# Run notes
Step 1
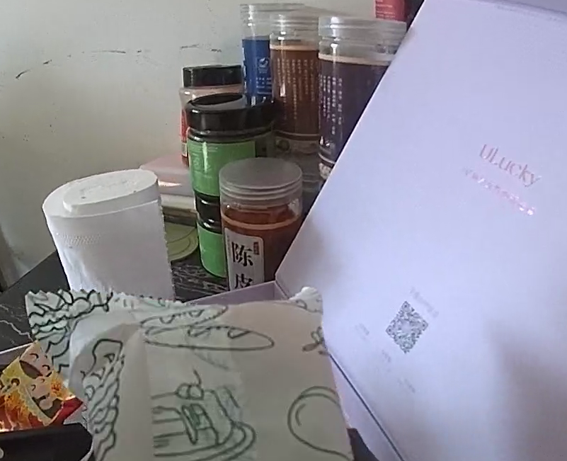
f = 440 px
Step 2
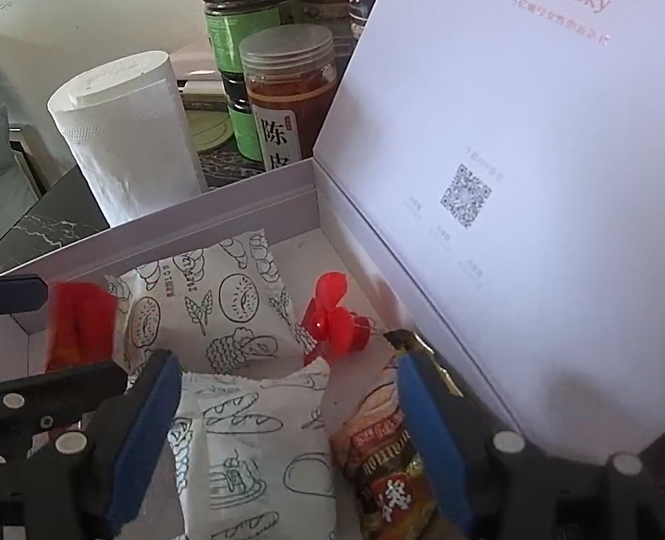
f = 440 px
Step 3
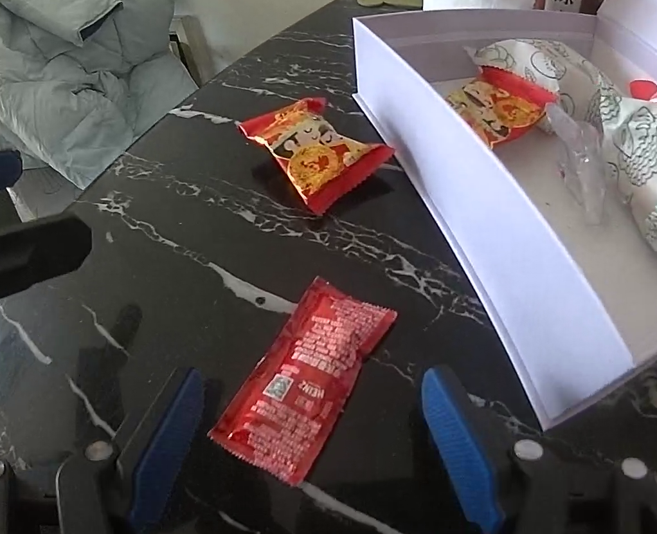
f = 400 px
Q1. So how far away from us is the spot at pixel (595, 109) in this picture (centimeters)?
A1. About 19 cm

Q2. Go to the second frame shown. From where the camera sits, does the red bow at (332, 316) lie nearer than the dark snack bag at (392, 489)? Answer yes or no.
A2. No

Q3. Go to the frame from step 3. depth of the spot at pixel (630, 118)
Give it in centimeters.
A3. About 14 cm

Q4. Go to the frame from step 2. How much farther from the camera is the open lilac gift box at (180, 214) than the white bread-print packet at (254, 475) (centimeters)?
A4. About 10 cm

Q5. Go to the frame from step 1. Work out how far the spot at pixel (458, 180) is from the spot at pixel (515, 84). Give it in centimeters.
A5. About 6 cm

